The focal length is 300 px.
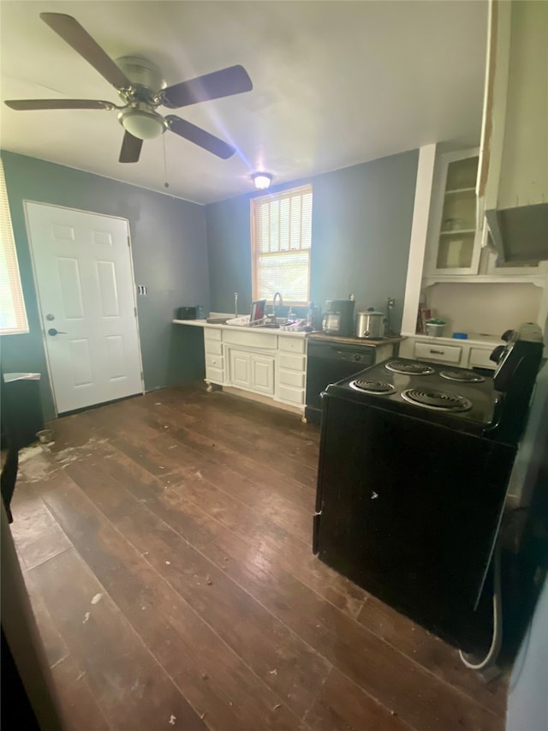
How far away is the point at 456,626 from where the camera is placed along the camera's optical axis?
1167 millimetres

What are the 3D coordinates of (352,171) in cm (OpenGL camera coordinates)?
(78, 192, -300)

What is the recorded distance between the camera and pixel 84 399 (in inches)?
134

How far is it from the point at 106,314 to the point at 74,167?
1.49 m

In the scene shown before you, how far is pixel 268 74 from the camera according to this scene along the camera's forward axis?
1740 millimetres

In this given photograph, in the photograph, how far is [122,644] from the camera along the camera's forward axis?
1.18 m

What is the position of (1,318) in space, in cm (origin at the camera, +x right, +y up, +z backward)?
(-251, 43, -279)

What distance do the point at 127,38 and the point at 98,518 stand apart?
2.60 m

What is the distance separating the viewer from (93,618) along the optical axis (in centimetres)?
127

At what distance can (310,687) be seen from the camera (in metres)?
1.06

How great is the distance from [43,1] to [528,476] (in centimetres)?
305

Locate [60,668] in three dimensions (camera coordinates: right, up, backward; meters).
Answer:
(-0.78, -1.10, -1.10)

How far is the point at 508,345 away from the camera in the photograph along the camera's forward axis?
125 cm

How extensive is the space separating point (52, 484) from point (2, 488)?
177cm

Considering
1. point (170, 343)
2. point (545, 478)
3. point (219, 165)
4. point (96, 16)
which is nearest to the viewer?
point (545, 478)

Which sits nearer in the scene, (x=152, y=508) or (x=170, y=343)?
(x=152, y=508)

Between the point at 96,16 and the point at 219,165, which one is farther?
the point at 219,165

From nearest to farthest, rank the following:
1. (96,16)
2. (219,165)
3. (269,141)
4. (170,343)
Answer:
1. (96,16)
2. (269,141)
3. (219,165)
4. (170,343)

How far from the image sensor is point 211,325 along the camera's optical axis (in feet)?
12.3

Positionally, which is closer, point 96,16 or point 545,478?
point 545,478

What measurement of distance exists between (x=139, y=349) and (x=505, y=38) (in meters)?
3.94

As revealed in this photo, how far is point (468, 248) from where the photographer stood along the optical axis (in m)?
2.60

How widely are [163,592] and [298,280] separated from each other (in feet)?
10.5
